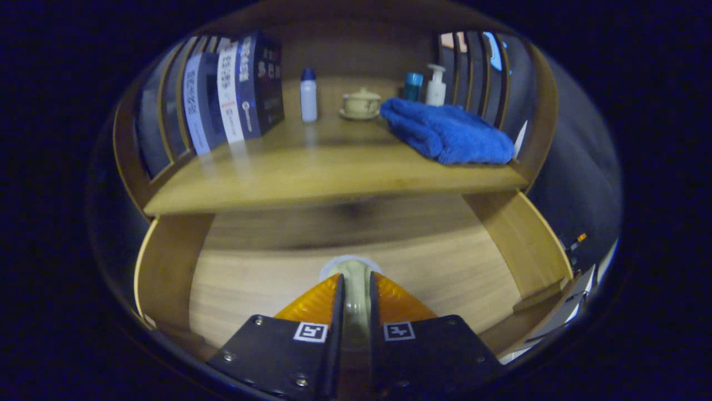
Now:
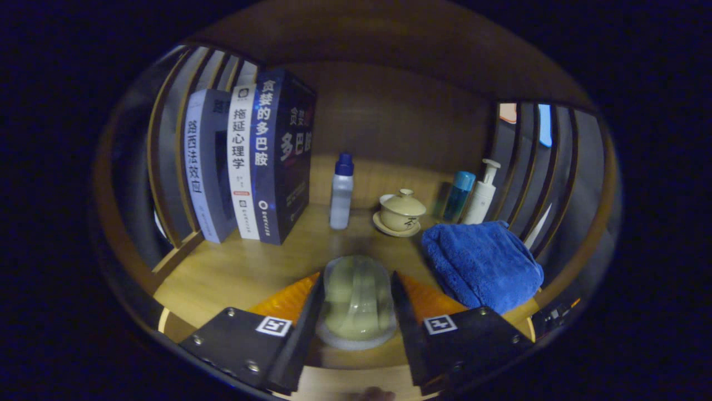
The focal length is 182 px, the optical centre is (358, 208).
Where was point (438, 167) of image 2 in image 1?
[393, 77]
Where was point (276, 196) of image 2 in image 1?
[255, 99]
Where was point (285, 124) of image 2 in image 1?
[260, 55]
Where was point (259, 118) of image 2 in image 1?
[241, 56]
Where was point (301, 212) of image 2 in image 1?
[278, 122]
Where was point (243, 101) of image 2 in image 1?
[229, 51]
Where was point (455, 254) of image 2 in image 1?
[405, 112]
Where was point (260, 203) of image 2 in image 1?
[243, 104]
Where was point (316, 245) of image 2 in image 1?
[291, 132]
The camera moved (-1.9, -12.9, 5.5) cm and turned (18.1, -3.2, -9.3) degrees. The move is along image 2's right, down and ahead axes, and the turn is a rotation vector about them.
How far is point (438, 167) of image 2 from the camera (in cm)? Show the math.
Match in image 1: (393, 77)
Lens distortion: too large to triangulate
Estimated depth ~ 36.4 cm
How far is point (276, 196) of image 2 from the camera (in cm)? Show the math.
Match in image 1: (255, 99)
Lens distortion: too large to triangulate
Estimated depth ~ 20.2 cm
